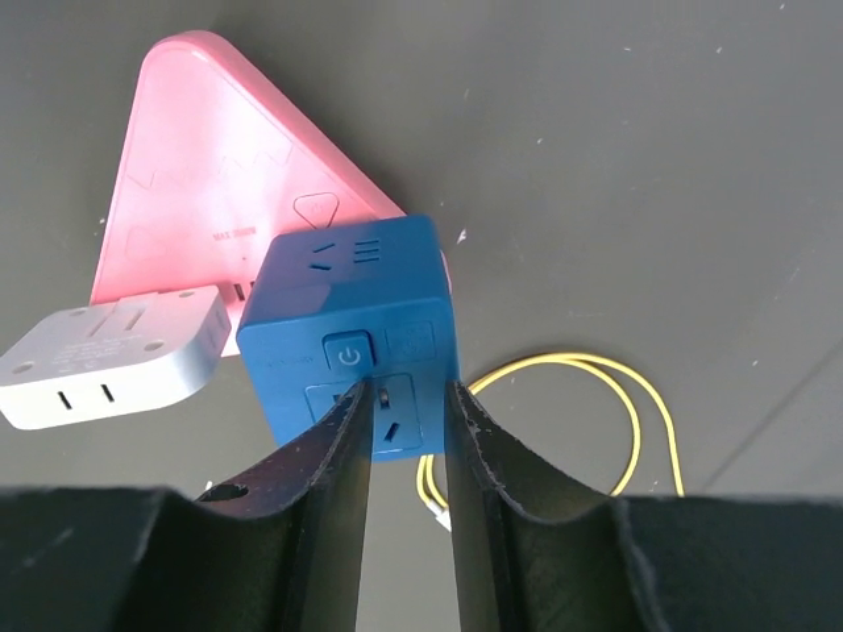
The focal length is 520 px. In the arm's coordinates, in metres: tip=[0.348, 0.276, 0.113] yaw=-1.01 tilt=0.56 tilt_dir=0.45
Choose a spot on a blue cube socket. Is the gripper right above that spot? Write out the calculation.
Blue cube socket: pixel (349, 302)
Spot straight below the gripper: (408, 390)
Offset right in the picture ≈ -0.016 m
Offset up in the picture ≈ 0.028 m
Picture right, in the arm's axes = (cos(yaw), sin(yaw)) = (cos(-1.01), sin(-1.01)) = (0.532, -0.847)
Picture up, in the arm's axes = (-sin(yaw), cos(yaw)) = (0.847, 0.532)
Move = offset right × picture right + offset up × picture up = -0.016 × (0.532, -0.847) + 0.028 × (0.847, 0.532) = (0.015, 0.028) m
Goal = tip + move = (0.348, 0.276) + (0.015, 0.028) = (0.363, 0.304) m
Distance to move = √(0.015² + 0.028²) = 0.032 m
Lined up (within 0.02 m)? 0.032 ≥ 0.02, so no
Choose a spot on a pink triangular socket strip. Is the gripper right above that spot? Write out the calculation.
Pink triangular socket strip: pixel (227, 170)
Spot straight below the gripper: (408, 390)
Offset right in the picture ≈ -0.058 m
Offset up in the picture ≈ 0.059 m
Picture right, in the arm's axes = (cos(yaw), sin(yaw)) = (cos(-1.01), sin(-1.01)) = (0.532, -0.847)
Picture up, in the arm's axes = (-sin(yaw), cos(yaw)) = (0.847, 0.532)
Move = offset right × picture right + offset up × picture up = -0.058 × (0.532, -0.847) + 0.059 × (0.847, 0.532) = (0.019, 0.081) m
Goal = tip + move = (0.348, 0.276) + (0.019, 0.081) = (0.367, 0.357) m
Distance to move = √(0.019² + 0.081²) = 0.083 m
Lined up (within 0.02 m)? 0.083 ≥ 0.02, so no
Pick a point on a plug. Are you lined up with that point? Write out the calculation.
Plug: pixel (133, 354)
Spot straight below the gripper: (408, 390)
Offset right in the picture ≈ -0.081 m
Offset up in the picture ≈ 0.008 m
Picture right, in the arm's axes = (cos(yaw), sin(yaw)) = (cos(-1.01), sin(-1.01)) = (0.532, -0.847)
Picture up, in the arm's axes = (-sin(yaw), cos(yaw)) = (0.847, 0.532)
Move = offset right × picture right + offset up × picture up = -0.081 × (0.532, -0.847) + 0.008 × (0.847, 0.532) = (-0.036, 0.073) m
Goal = tip + move = (0.348, 0.276) + (-0.036, 0.073) = (0.312, 0.349) m
Distance to move = √((-0.036)² + 0.073²) = 0.081 m
Lined up (within 0.02 m)? 0.081 ≥ 0.02, so no
